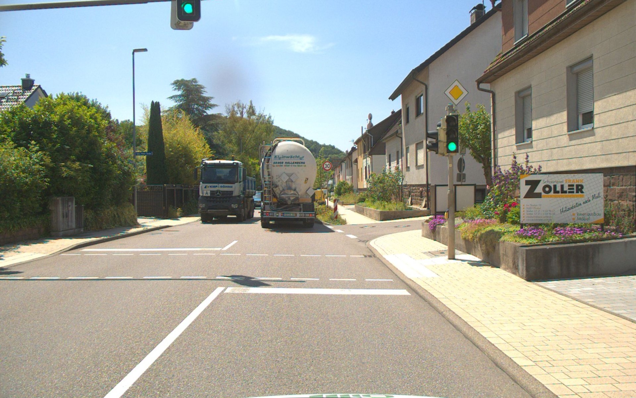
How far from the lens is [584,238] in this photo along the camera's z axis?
9695 mm

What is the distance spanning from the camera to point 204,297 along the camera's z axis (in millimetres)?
8023

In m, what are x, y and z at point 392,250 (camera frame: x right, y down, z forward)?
(1.90, 1.43, 14.72)

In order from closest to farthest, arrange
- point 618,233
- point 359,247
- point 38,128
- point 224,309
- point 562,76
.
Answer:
point 224,309 → point 618,233 → point 562,76 → point 359,247 → point 38,128

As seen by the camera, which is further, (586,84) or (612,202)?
(586,84)

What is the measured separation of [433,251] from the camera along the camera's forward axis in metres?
13.8

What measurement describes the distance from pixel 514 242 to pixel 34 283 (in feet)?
28.5

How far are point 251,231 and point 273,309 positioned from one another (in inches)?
615

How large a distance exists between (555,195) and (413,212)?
18130mm

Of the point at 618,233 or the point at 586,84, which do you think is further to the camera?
the point at 586,84

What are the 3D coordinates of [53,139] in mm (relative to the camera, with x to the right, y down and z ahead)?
(-9361, -1853, 18557)

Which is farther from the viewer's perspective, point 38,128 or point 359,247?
point 38,128

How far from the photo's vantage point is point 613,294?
25.3ft

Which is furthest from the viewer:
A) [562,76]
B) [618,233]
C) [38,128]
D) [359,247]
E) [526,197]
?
[38,128]

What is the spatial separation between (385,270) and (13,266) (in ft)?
26.8

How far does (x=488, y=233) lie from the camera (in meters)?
11.4

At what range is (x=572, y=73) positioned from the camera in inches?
509

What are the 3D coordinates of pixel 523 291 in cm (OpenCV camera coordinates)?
(309, 140, 824)

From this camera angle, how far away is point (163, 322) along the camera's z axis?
21.1ft

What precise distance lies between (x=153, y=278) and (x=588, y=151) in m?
9.69

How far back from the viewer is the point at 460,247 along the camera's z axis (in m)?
13.6

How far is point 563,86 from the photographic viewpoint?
520 inches

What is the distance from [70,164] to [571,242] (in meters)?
15.8
